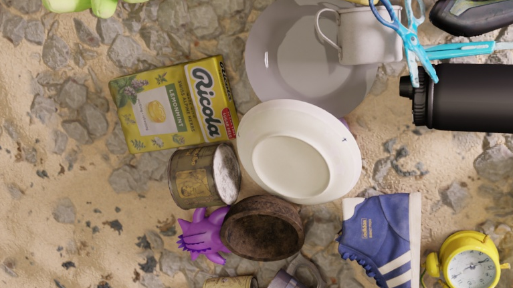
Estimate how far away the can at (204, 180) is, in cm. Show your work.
Edges: (167, 176), (241, 176)
True size ≈ 10.6 cm
Size in pixels = 241 - 167 = 74 px
Focal length ≈ 610 px
Depth = focal length × true size / size in pixels = 610 × 10.6 / 74 = 87.4 cm
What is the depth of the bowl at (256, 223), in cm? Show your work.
Edges: (220, 229), (304, 229)
True size ≈ 12.2 cm
Size in pixels = 304 - 220 = 84 px
Depth = focal length × true size / size in pixels = 610 × 12.2 / 84 = 88.6 cm
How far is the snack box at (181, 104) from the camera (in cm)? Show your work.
Edges: (119, 119), (232, 95)
True size ≈ 16.8 cm
Size in pixels = √((232 - 119)² + (119 - 95)²) = 116 px
Depth = focal length × true size / size in pixels = 610 × 16.8 / 116 = 88.3 cm
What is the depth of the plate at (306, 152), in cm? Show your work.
Edges: (237, 153), (361, 153)
True size ≈ 16.9 cm
Size in pixels = 361 - 237 = 124 px
Depth = focal length × true size / size in pixels = 610 × 16.9 / 124 = 83.1 cm
